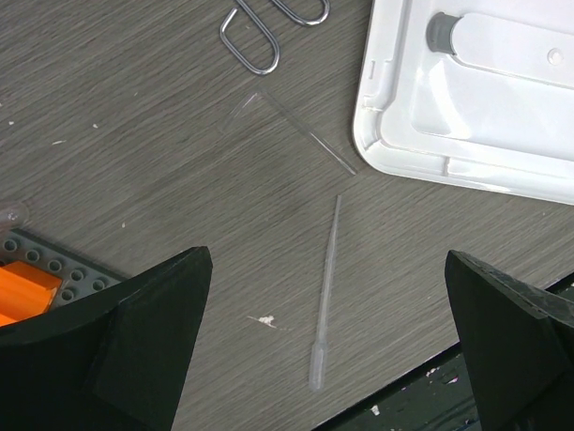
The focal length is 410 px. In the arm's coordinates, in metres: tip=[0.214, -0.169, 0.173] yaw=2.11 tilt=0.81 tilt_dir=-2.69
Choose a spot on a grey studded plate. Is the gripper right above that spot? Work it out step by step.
Grey studded plate: at (53, 262)
Going straight down, the gripper lands at: (308, 215)
Offset right in the picture ≈ -0.181 m
Offset up in the picture ≈ -0.030 m
Picture right, in the arm's axes = (cos(yaw), sin(yaw)) = (cos(2.11), sin(2.11)) = (-0.513, 0.858)
Picture up, in the arm's axes = (-sin(yaw), cos(yaw)) = (-0.858, -0.513)
Move = offset right × picture right + offset up × picture up = -0.181 × (-0.513, 0.858) + (-0.030) × (-0.858, -0.513) = (0.119, -0.140) m
Goal = tip + move = (0.214, -0.169) + (0.119, -0.140) = (0.333, -0.309) m
Distance to move = √(0.119² + (-0.140)²) = 0.184 m
Lined up (within 0.02 m)? 0.184 ≥ 0.02, so no
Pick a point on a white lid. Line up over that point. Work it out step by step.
White lid: at (547, 159)
Going straight down, the gripper lands at: (308, 215)
Offset right in the picture ≈ 0.187 m
Offset up in the picture ≈ 0.043 m
Picture right, in the arm's axes = (cos(yaw), sin(yaw)) = (cos(2.11), sin(2.11)) = (-0.513, 0.858)
Picture up, in the arm's axes = (-sin(yaw), cos(yaw)) = (-0.858, -0.513)
Move = offset right × picture right + offset up × picture up = 0.187 × (-0.513, 0.858) + 0.043 × (-0.858, -0.513) = (-0.133, 0.138) m
Goal = tip + move = (0.214, -0.169) + (-0.133, 0.138) = (0.081, -0.031) m
Distance to move = √((-0.133)² + 0.138²) = 0.192 m
Already lined up (within 0.02 m)? 0.192 ≥ 0.02, so no
